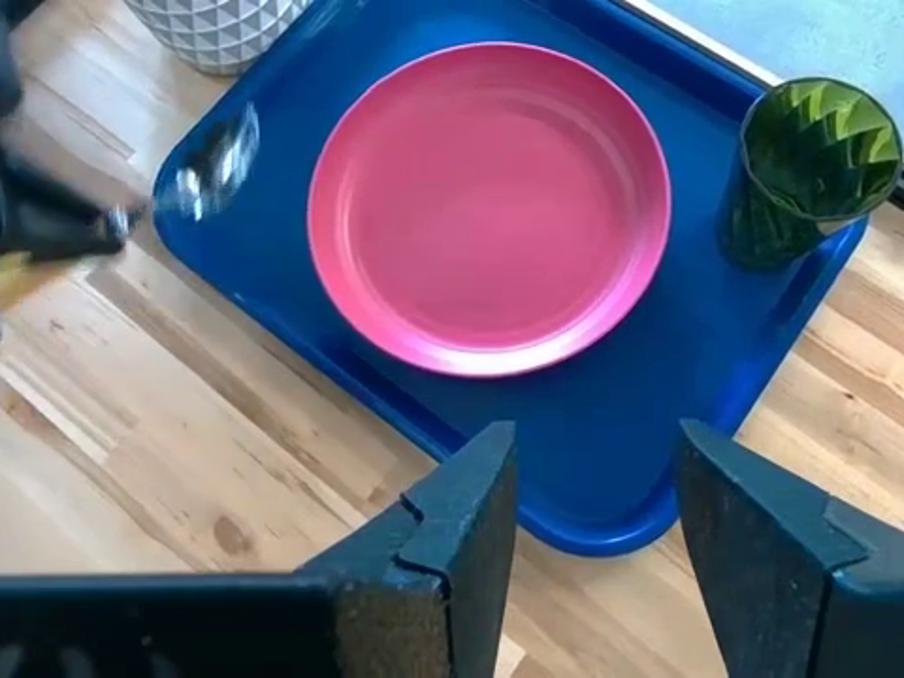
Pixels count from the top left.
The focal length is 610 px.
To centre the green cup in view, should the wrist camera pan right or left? right
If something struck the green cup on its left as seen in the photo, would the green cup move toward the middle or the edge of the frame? the edge
